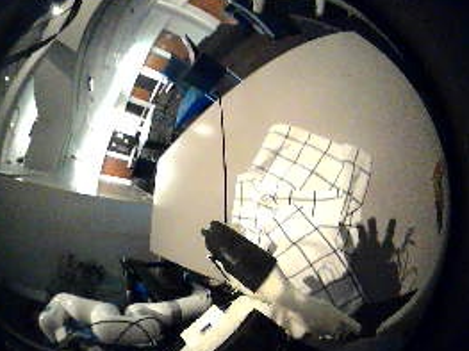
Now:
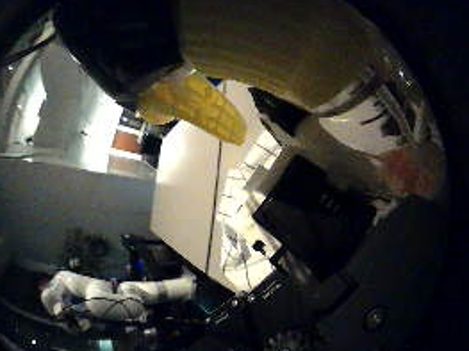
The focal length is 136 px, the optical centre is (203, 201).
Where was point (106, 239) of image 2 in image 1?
[100, 266]
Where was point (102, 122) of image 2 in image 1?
[91, 147]
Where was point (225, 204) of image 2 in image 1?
[238, 206]
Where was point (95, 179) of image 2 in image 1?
[86, 201]
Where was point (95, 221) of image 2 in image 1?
[88, 247]
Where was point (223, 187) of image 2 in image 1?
[234, 194]
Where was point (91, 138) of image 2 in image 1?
[81, 162]
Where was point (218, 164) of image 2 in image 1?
[225, 171]
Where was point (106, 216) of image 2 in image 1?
[99, 241]
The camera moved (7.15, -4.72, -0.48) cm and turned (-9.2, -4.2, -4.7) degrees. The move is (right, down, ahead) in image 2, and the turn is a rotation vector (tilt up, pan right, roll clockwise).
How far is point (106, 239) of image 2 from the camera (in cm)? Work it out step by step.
Match in image 1: (100, 266)
Lens distortion: too large to triangulate
Depth ≈ 185.9 cm
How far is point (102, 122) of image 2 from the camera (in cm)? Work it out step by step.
Match in image 1: (91, 147)
Lens distortion: too large to triangulate
Depth ≈ 354.4 cm
